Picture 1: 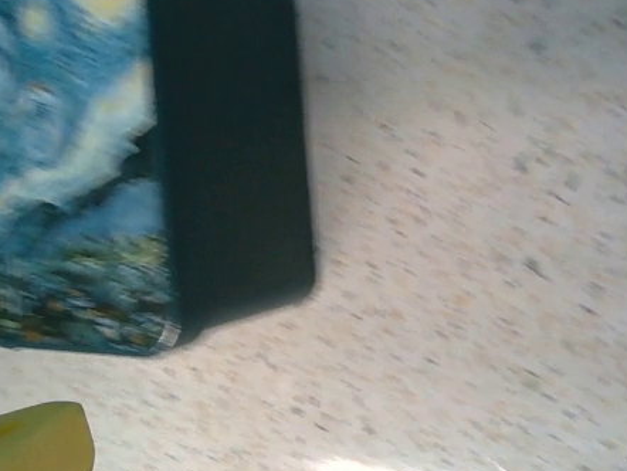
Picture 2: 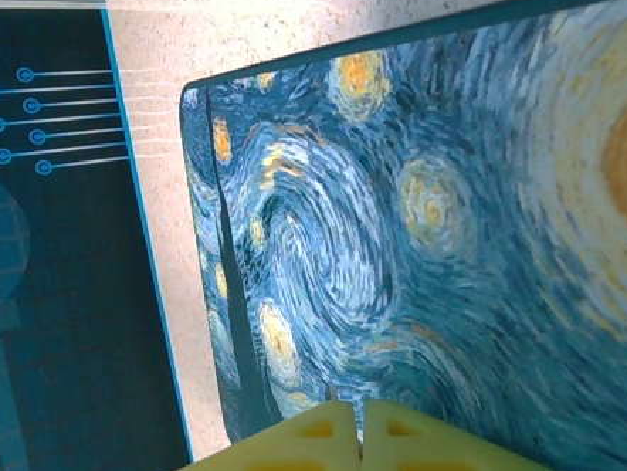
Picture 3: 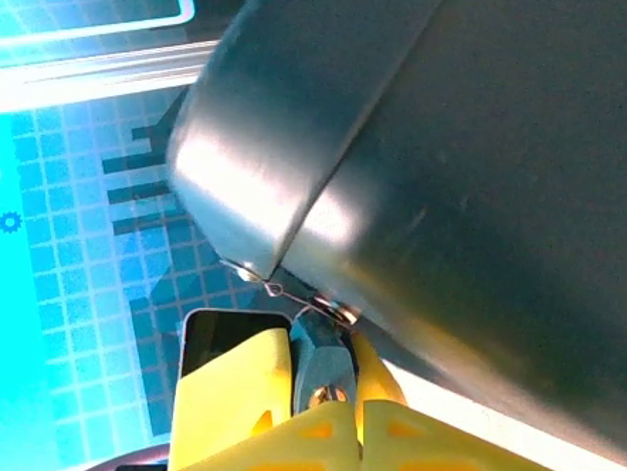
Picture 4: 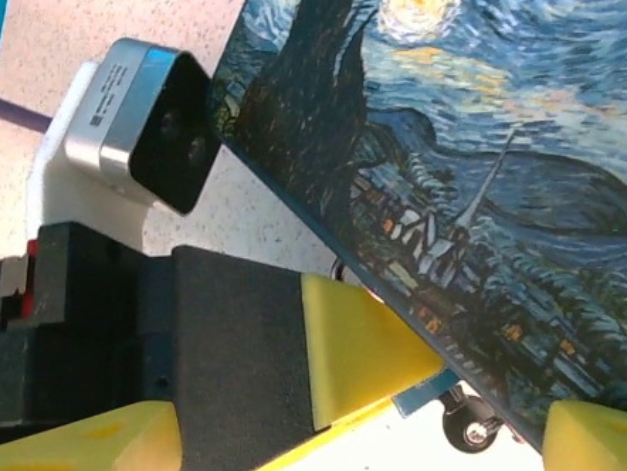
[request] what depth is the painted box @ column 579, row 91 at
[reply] 8.6 centimeters.
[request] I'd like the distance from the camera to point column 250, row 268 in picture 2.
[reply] 14.6 centimeters.
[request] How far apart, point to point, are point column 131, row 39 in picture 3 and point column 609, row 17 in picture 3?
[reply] 76.1 centimeters.
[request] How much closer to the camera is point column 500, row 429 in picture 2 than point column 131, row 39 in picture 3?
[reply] 65.4 centimeters.
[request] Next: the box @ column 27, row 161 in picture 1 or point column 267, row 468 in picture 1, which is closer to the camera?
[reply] The box @ column 27, row 161 in picture 1.
